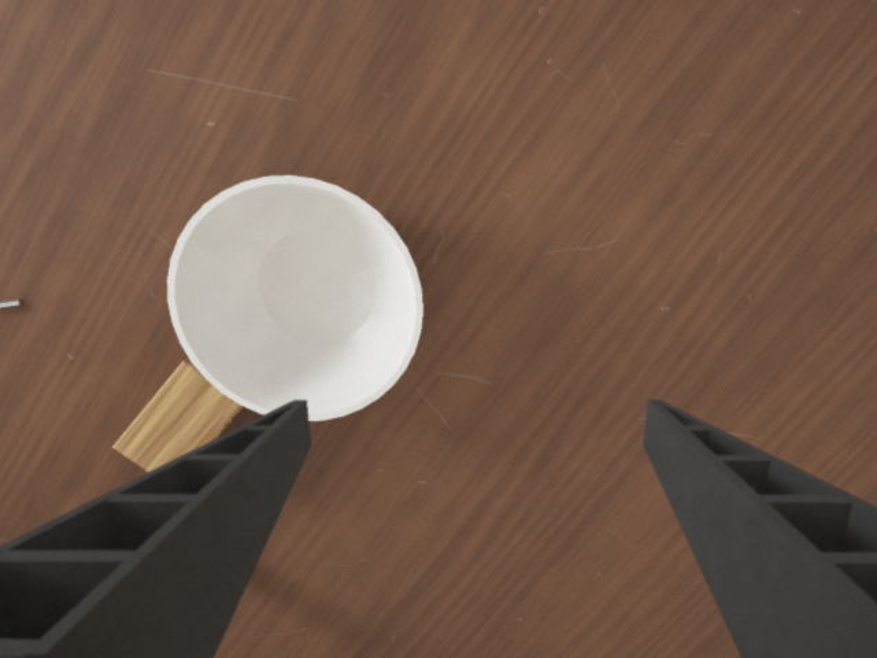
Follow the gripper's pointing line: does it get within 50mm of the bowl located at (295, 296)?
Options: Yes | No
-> No
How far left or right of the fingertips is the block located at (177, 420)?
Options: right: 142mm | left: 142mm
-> left: 142mm
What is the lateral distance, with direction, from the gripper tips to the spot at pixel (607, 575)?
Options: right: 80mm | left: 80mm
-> right: 80mm
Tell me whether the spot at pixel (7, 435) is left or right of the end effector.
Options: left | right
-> left
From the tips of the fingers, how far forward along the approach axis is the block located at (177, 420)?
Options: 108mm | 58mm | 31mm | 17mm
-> 108mm
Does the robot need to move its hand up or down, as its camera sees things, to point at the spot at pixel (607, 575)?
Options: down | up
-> down
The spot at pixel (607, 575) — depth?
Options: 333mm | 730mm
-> 333mm
